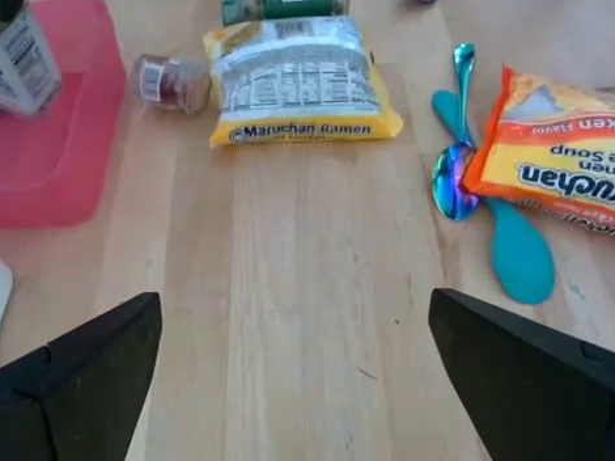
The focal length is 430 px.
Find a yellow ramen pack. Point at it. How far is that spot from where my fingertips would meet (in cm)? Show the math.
Where the fingertips would meet: pixel (292, 303), depth ≈ 11.0 cm
Yellow ramen pack: pixel (302, 81), depth ≈ 31.0 cm
Forward = object depth − fingertip depth = 31.0 − 11.0 = 20.0 cm
Right of the fingertips ≈ 2.6 cm
Down from the fingertips ≈ -12.7 cm
Total distance = √(forward² + right² + down²) = √(20.0² + 2.6² + (-12.7)²) = 23.8 cm
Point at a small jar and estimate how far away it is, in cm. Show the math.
Location: (169, 81)
Edge pixels: (138, 80), (210, 88)
Size in pixels = √((210 − 138)² + (88 − 80)²) = 72 px
Physical size ≈ 5.7 cm
Depth = focal length × physical size / size in pixels = 430 × 5.7 / 72 = 34.0 cm
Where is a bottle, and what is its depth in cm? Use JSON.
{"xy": [5, 53], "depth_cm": 25.4}
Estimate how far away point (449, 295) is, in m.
0.10
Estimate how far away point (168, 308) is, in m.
0.28
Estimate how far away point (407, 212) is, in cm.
29.6
